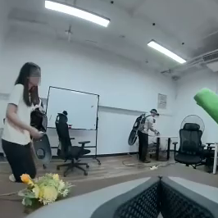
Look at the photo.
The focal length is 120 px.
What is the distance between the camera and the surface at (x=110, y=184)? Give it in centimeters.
About 56.8 centimeters.
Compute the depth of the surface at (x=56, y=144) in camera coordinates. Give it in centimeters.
About 304.2 centimeters.
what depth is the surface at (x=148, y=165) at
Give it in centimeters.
About 275.2 centimeters.
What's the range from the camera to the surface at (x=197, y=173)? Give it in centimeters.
About 59.7 centimeters.
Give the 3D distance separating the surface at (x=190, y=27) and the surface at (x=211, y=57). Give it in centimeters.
About 94.0 centimeters.
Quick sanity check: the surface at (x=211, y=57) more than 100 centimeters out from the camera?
Yes.
